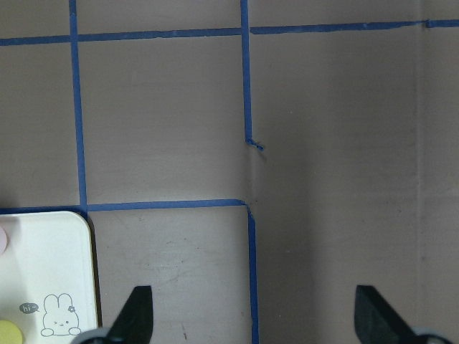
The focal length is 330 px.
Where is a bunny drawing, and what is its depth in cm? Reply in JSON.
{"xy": [61, 322], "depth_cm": 48.6}
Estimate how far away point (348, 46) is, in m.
0.465
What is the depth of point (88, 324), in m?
0.486
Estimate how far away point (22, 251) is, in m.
0.480
